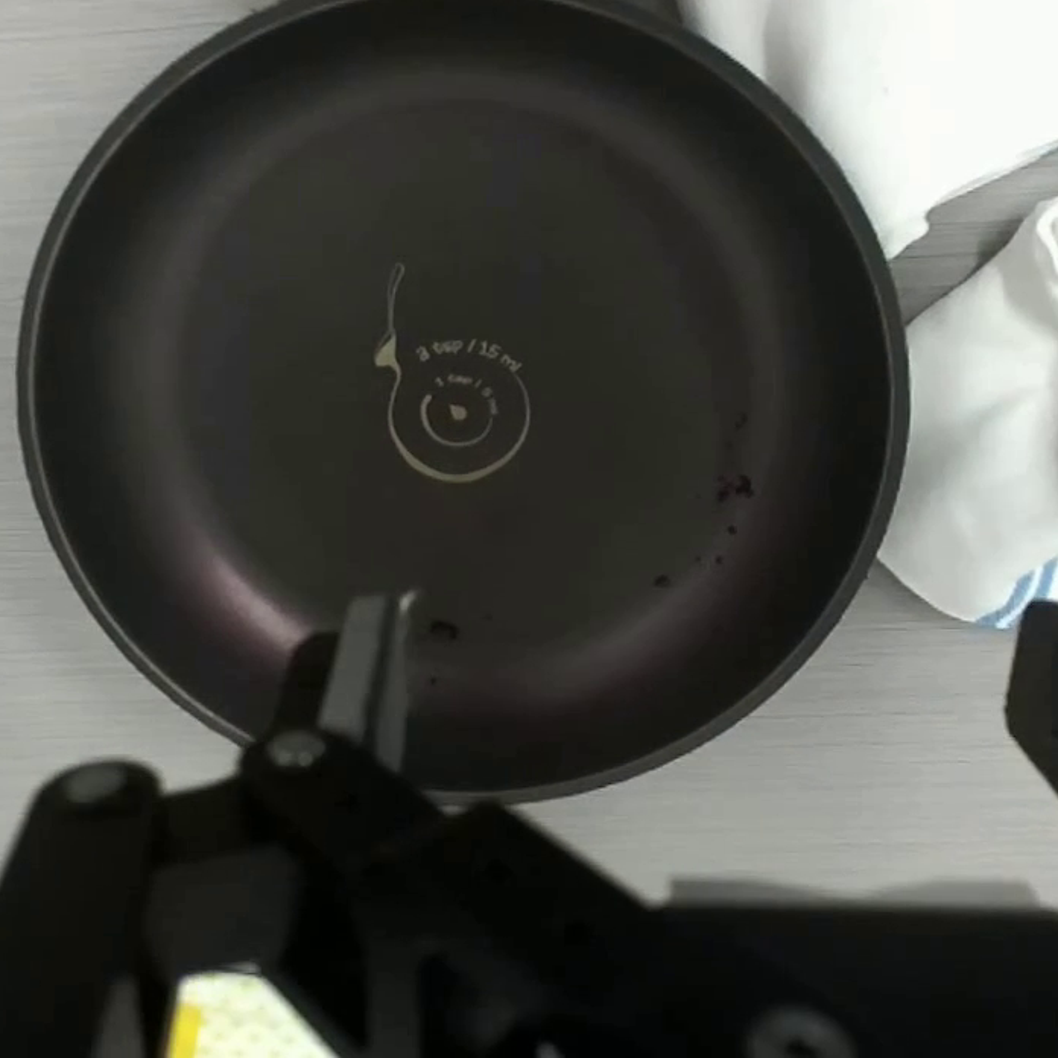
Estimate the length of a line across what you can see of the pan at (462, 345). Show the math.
True size: about 31.1 cm
Opposite edges: (37, 262), (892, 496)
Size in pixels = sqrt((892 - 37)^2 + (496 - 262)^2) = 886 px
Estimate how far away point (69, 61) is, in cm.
40.6
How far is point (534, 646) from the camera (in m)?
0.485
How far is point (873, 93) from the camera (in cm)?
37.6
